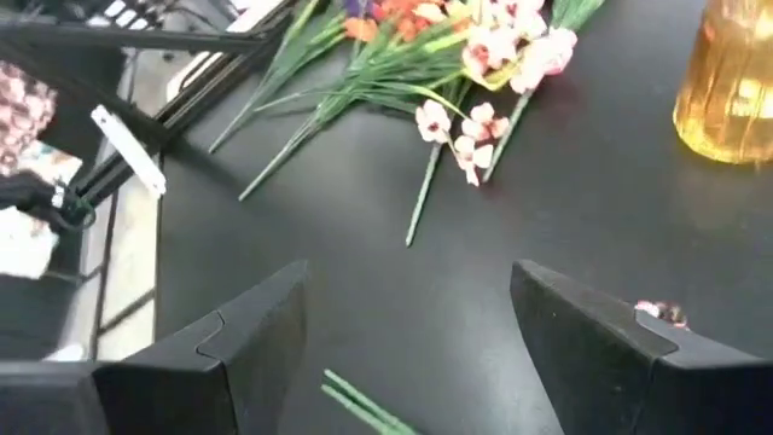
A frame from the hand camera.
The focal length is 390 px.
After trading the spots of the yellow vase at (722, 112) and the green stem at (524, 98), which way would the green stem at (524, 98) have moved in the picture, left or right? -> right
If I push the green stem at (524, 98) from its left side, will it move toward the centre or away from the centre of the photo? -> away from the centre
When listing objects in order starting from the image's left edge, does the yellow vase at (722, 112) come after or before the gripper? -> after
